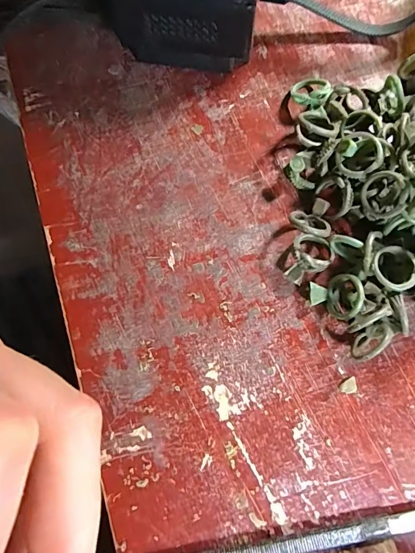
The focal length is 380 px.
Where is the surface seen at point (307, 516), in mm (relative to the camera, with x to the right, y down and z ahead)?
(48, 114, 186)

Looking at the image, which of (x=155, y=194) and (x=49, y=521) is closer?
(x=49, y=521)

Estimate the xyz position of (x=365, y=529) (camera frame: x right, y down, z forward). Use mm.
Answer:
(74, 118, 181)

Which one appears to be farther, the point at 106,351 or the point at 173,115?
the point at 173,115

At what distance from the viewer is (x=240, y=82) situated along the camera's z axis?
0.745ft

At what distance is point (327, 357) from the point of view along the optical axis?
0.199 meters

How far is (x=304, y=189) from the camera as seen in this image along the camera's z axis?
211 millimetres

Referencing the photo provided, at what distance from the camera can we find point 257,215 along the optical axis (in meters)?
0.212

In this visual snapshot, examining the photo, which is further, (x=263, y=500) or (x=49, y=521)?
(x=263, y=500)

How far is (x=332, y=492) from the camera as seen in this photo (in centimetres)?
18.8

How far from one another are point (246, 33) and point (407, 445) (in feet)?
0.765

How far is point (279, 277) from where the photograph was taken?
0.206 m

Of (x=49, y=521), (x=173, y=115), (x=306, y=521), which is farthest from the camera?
(x=173, y=115)

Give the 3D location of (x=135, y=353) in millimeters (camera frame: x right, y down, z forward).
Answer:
(-37, 39, 200)

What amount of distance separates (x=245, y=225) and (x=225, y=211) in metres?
0.014

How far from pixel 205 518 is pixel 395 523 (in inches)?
3.53

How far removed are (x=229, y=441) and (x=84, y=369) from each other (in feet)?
0.265

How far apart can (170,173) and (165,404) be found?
126 millimetres

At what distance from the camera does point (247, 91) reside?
22.6 cm

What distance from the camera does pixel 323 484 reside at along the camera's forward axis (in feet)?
0.619

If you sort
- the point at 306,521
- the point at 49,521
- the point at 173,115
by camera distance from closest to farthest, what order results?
the point at 49,521 < the point at 306,521 < the point at 173,115

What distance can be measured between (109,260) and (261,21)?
180mm

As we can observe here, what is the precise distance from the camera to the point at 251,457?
19.1 centimetres
